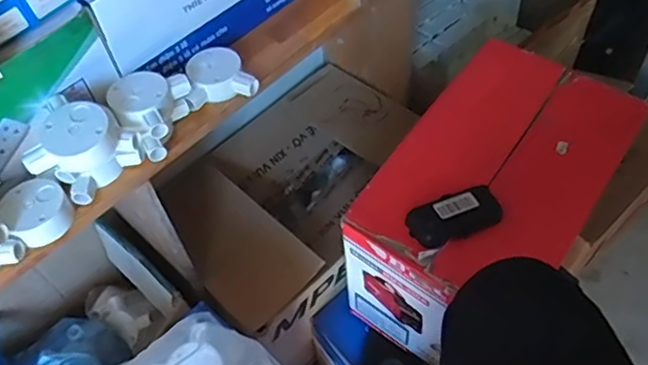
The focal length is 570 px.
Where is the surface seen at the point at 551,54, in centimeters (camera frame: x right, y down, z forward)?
(49.3, -27.7, 122.1)

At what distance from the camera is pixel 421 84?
1.03m

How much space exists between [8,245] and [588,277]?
117.2 cm

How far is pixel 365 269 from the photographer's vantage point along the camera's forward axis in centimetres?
72.6

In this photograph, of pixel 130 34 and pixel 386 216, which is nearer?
pixel 130 34

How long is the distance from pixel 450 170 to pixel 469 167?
27 mm

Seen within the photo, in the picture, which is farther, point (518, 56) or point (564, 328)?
point (518, 56)

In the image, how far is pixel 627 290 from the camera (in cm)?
125.1

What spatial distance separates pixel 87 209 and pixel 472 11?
95.0cm

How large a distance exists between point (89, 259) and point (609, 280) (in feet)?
3.55

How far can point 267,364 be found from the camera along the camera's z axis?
2.064ft

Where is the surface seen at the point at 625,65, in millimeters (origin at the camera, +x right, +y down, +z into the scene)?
(747, -291, 1396)

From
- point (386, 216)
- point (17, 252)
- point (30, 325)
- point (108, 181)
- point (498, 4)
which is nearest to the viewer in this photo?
point (17, 252)

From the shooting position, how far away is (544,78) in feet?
2.59

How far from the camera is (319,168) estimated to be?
105.3 centimetres

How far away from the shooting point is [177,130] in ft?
2.20

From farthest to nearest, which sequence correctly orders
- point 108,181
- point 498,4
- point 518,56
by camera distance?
point 498,4
point 518,56
point 108,181

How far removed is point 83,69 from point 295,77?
532 millimetres

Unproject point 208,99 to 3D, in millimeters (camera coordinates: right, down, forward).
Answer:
(-137, -98, 671)

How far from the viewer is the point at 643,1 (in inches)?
49.05

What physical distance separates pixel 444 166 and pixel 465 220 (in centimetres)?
13.7

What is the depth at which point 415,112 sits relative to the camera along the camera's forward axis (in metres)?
1.04

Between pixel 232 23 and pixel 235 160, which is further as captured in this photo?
pixel 235 160
